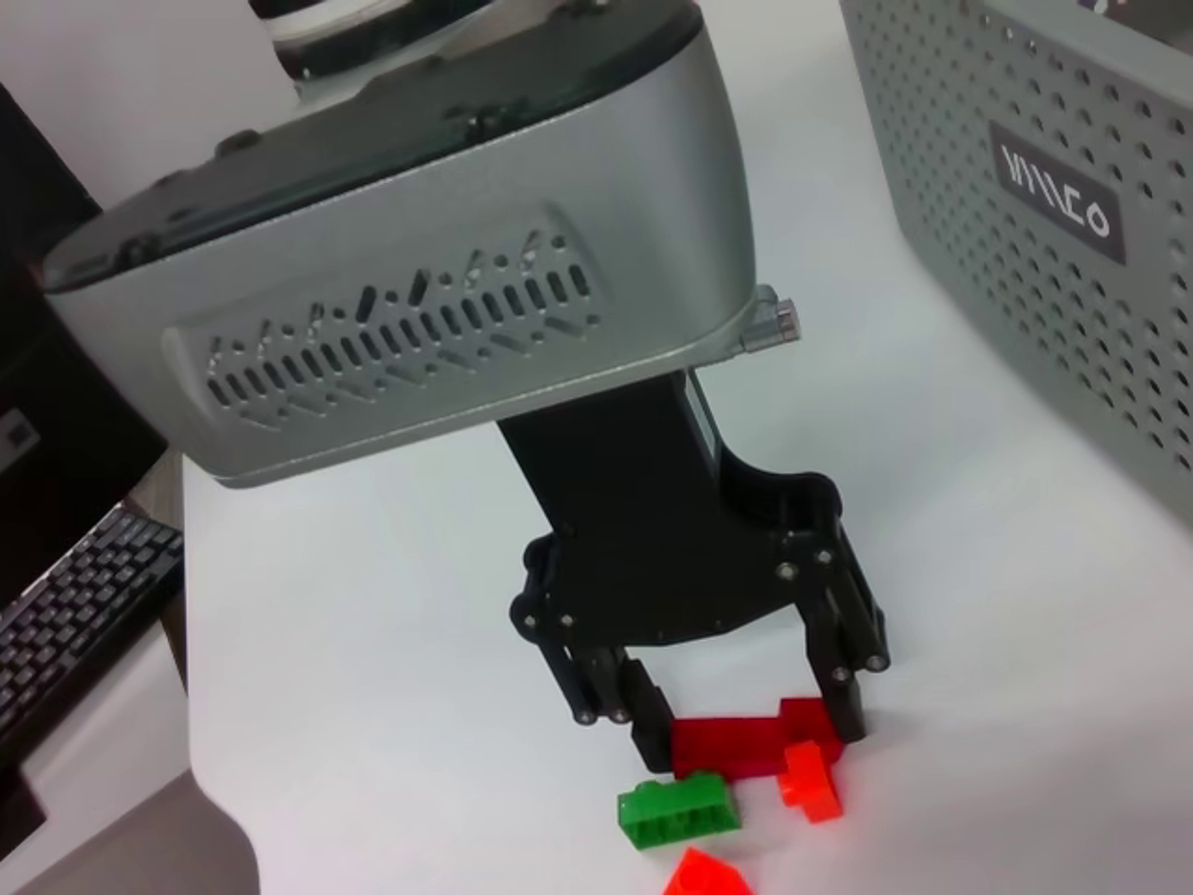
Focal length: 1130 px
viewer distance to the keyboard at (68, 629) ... 0.79 m
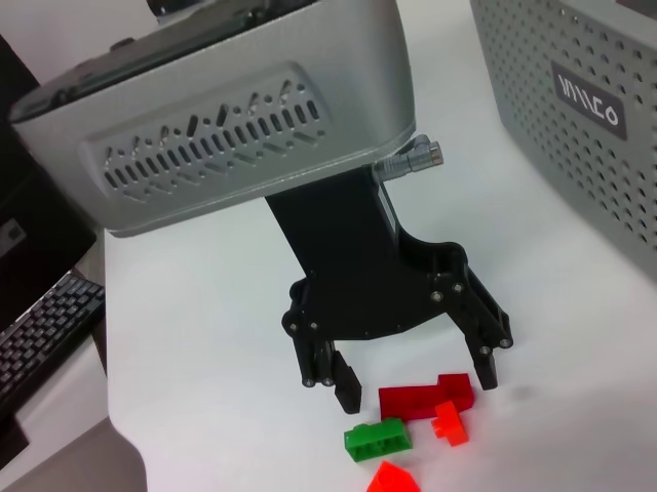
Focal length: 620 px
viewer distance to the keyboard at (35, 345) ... 0.79 m
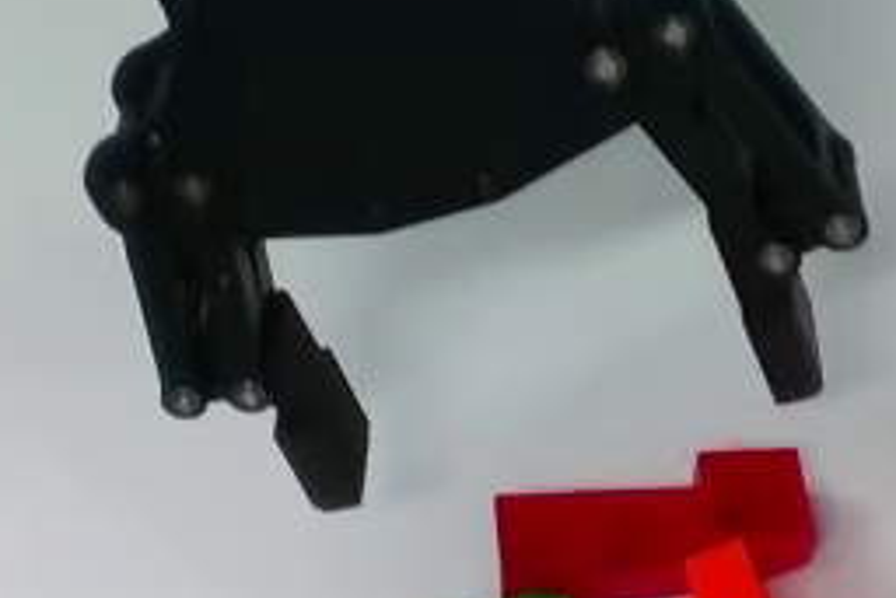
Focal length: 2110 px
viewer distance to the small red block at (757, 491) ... 0.32 m
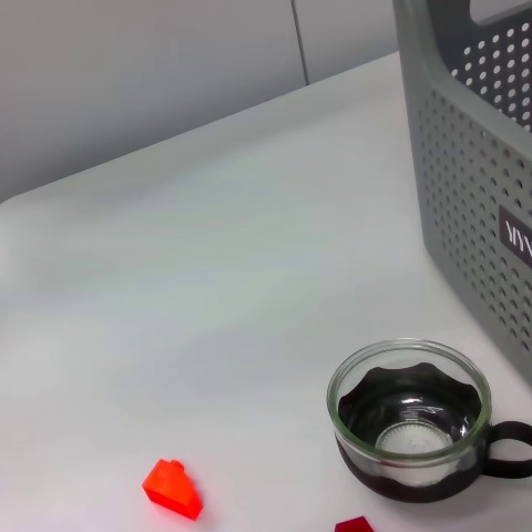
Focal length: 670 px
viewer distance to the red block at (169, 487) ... 0.36 m
